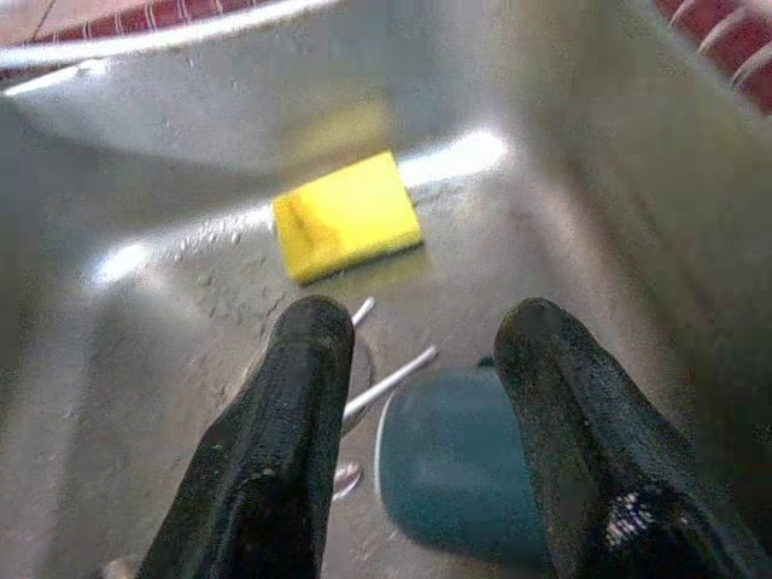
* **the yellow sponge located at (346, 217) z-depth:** 308mm
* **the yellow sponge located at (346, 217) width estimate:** 90mm
